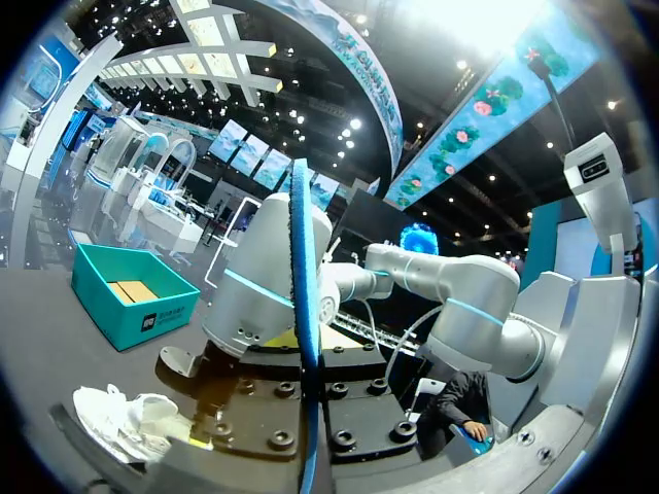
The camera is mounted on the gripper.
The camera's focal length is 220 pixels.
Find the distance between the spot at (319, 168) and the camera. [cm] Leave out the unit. 653.3
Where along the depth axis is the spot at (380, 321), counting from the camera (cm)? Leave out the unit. 236.1
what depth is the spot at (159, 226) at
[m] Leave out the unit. 4.089
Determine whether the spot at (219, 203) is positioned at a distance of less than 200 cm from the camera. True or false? false
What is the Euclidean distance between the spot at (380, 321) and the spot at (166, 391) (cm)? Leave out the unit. 236.0
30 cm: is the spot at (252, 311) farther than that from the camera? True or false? false
